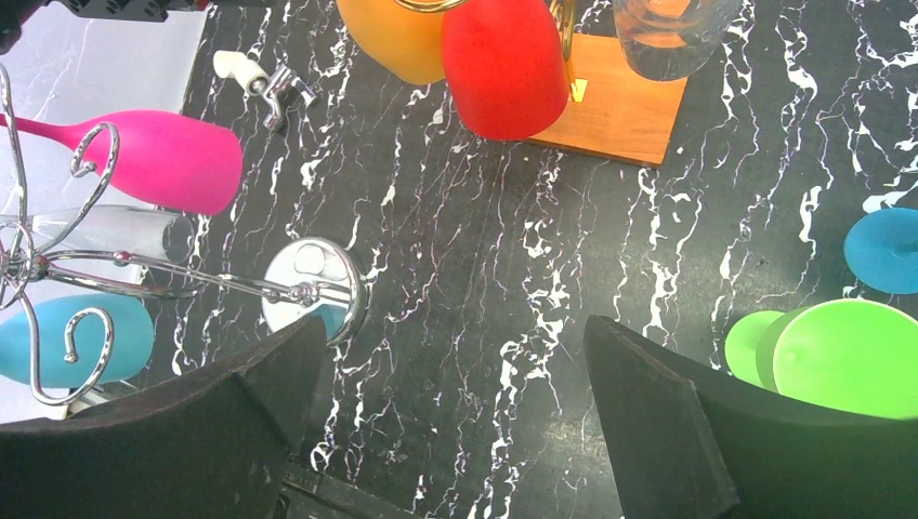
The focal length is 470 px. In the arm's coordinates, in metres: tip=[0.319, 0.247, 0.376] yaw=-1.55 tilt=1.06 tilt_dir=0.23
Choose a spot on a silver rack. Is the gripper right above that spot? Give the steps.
Silver rack: pixel (27, 260)
Where the gripper would land: (572, 330)
Offset right in the picture ≈ -0.300 m
Offset up in the picture ≈ 0.045 m
Picture right, in the arm's axes = (cos(yaw), sin(yaw)) = (cos(-1.55), sin(-1.55)) = (0.021, -1.000)
Picture up, in the arm's axes = (-sin(yaw), cos(yaw)) = (1.000, 0.021)
Move = offset right · picture right + offset up · picture up = -0.300 · (0.021, -1.000) + 0.045 · (1.000, 0.021) = (0.039, 0.301) m
Goal = tip + move = (0.319, 0.247) + (0.039, 0.301) = (0.358, 0.548) m
Distance to move = √(0.039² + 0.301²) = 0.304 m
Lined up (within 0.02 m)? 0.304 ≥ 0.02, so no
